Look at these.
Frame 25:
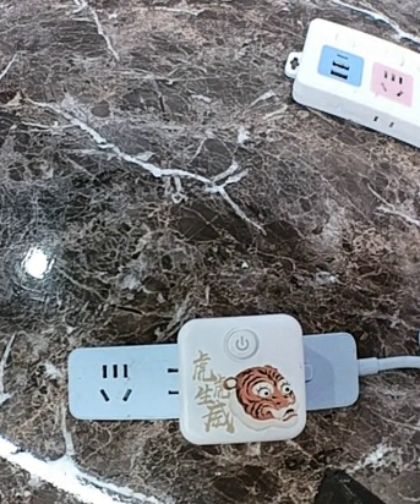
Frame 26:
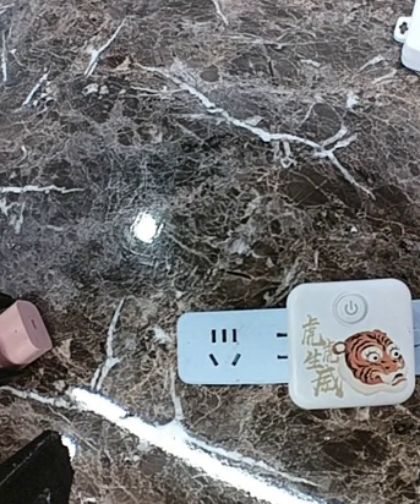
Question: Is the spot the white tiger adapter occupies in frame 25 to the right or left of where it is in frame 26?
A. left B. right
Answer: A

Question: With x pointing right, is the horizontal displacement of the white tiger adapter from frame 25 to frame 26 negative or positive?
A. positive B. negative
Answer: A

